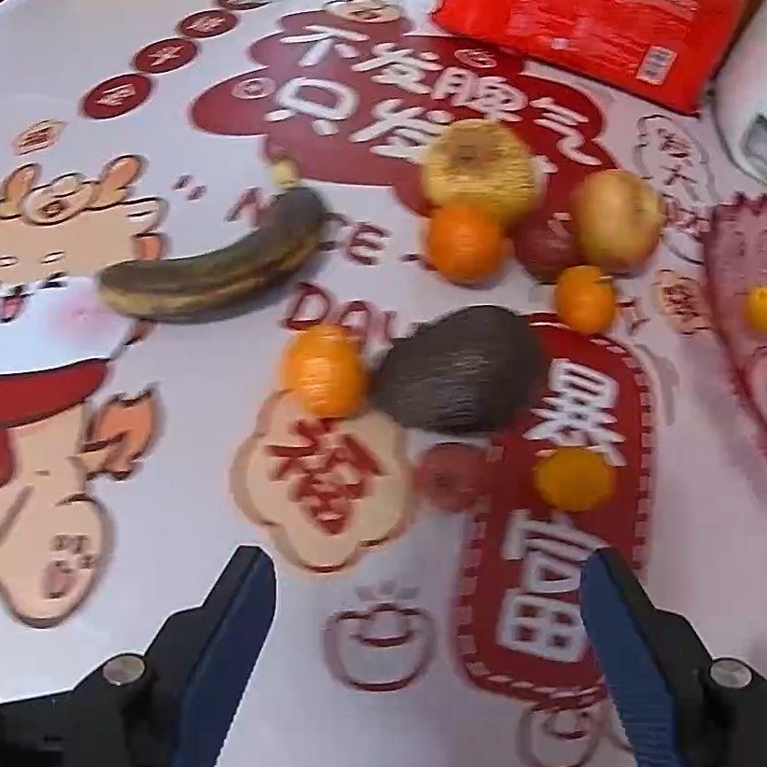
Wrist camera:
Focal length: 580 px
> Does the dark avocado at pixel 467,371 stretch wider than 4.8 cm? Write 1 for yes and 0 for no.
1
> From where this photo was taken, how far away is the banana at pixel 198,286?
0.252 m
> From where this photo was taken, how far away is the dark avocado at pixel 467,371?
0.244 m
